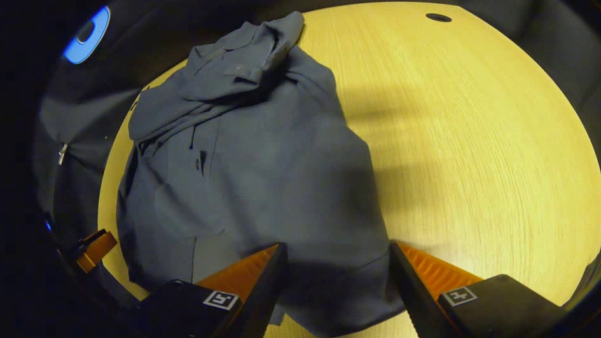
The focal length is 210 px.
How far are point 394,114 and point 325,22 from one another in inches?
11.60

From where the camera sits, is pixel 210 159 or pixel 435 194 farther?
pixel 210 159

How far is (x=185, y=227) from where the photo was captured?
19.4 centimetres

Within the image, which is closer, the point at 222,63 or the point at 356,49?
the point at 356,49

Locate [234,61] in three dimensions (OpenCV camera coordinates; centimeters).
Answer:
(-13.4, -22.6, 32.1)

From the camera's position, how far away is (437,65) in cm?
17.5

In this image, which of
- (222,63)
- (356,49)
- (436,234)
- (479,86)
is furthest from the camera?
(222,63)

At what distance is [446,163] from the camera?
0.137 m

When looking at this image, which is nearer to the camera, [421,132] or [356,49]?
[421,132]

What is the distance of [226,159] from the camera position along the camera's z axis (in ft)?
0.714

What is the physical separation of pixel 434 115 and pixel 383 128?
0.178ft

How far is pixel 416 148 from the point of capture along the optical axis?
0.152 meters

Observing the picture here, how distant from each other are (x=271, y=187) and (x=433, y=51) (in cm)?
28.2

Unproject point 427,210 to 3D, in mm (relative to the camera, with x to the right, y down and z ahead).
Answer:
(95, 38, 130)

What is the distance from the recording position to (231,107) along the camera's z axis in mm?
250

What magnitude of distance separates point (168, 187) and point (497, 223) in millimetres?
365

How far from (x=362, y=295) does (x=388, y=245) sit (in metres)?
0.048

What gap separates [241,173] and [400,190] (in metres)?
0.150

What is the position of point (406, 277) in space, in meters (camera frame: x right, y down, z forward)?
(0.056, 0.071, 0.087)

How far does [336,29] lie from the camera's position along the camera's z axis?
0.274 m

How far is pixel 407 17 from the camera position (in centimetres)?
23.3

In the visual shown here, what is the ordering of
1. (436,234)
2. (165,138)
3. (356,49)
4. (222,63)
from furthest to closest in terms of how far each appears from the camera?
(222,63), (165,138), (356,49), (436,234)

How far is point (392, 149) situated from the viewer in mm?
161
